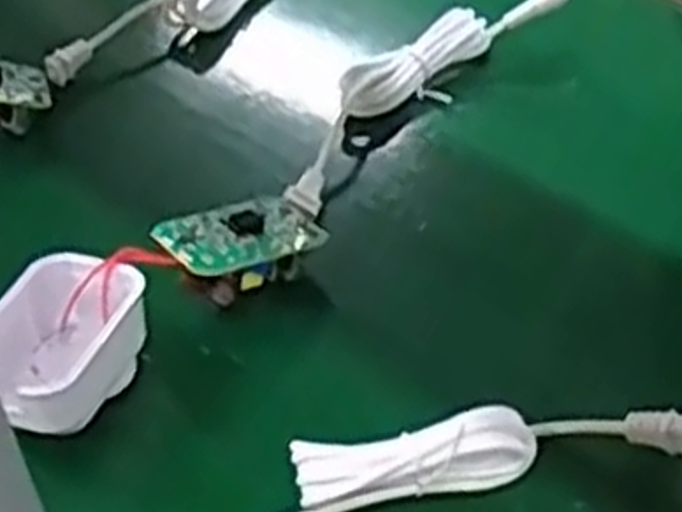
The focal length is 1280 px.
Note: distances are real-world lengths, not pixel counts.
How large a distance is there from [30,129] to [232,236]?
14.5 cm

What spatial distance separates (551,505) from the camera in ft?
1.38

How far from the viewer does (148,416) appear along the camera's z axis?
471 mm

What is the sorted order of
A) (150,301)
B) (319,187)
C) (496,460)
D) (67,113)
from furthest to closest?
1. (67,113)
2. (319,187)
3. (150,301)
4. (496,460)

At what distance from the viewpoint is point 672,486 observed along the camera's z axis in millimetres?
426

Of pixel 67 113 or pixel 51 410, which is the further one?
pixel 67 113

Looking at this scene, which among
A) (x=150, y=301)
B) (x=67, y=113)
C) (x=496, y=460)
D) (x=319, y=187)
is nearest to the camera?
(x=496, y=460)

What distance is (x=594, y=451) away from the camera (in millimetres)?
428

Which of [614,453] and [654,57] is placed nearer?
[614,453]

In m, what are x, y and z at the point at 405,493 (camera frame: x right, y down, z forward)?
(0.021, 0.077, 0.415)

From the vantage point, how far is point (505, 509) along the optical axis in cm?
41.5

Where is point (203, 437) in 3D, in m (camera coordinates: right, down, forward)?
(-0.052, 0.069, 0.480)

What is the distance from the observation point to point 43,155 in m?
0.58

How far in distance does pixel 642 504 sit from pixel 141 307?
18.6 centimetres

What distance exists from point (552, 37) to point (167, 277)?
9.07 inches

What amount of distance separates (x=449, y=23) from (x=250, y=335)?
184 millimetres

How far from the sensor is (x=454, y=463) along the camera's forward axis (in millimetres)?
407

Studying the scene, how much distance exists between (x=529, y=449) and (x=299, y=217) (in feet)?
0.46

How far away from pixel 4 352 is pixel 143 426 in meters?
0.06

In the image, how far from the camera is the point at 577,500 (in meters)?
0.42

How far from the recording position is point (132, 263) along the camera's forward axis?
0.46m

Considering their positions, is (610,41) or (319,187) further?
(610,41)

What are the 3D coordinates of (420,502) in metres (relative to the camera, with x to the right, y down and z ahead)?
(0.026, 0.080, 0.416)
